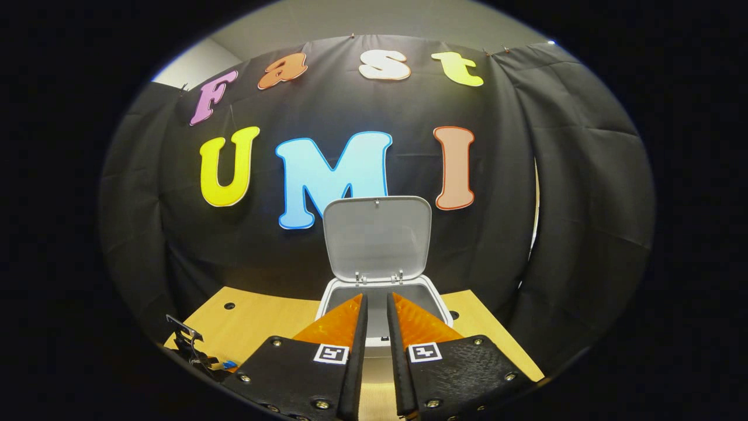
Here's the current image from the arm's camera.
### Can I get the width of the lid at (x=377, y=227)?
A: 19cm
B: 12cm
A

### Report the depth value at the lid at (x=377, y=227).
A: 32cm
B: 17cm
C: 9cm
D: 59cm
A

